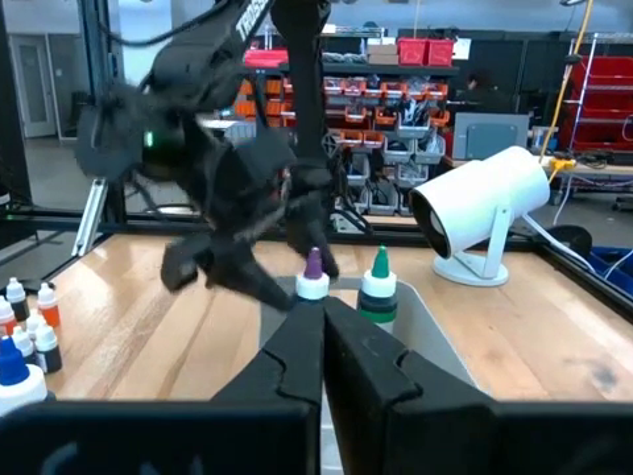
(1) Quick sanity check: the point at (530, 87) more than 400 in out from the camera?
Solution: No.
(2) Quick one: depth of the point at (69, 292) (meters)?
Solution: 0.518 m.
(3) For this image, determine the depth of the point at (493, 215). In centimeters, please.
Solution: 57.1 cm.
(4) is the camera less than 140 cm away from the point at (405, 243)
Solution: Yes.
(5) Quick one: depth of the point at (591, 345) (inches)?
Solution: 18.8 in.
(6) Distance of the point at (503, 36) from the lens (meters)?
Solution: 4.274 m.
